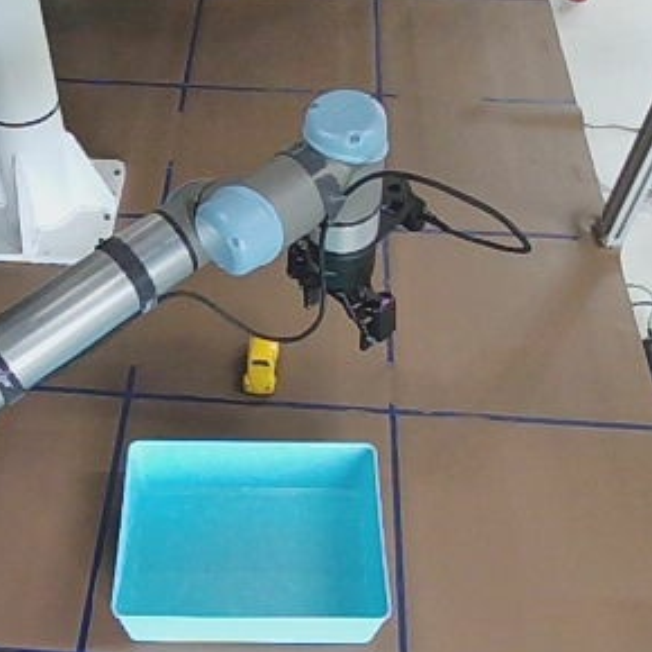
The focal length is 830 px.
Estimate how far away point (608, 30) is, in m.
2.034
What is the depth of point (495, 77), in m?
1.735
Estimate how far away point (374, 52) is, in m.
1.785
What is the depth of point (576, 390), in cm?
126.5
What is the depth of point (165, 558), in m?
1.094
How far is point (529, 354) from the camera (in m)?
1.303
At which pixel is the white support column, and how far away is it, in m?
(34, 194), 1.371 m
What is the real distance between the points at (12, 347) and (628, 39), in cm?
189.5
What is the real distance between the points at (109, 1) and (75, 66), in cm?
25.1
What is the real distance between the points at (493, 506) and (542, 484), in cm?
8.4
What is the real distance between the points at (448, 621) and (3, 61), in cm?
98.9
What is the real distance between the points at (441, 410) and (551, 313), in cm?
28.5
